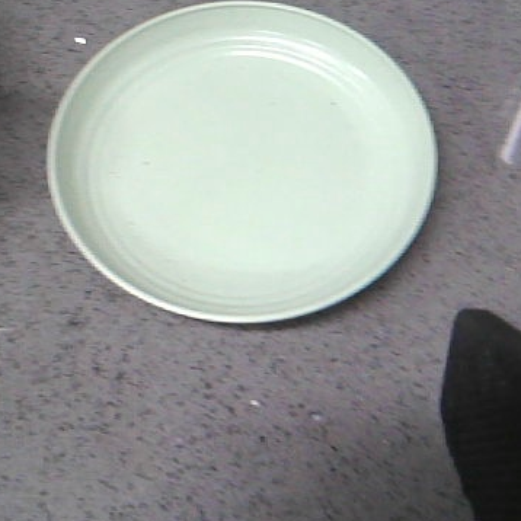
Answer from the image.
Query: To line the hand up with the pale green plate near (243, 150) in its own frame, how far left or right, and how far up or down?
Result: Right by 1.2 centimetres; down by 5.4 centimetres
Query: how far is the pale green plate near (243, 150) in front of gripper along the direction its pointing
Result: Roughly 26.9 centimetres
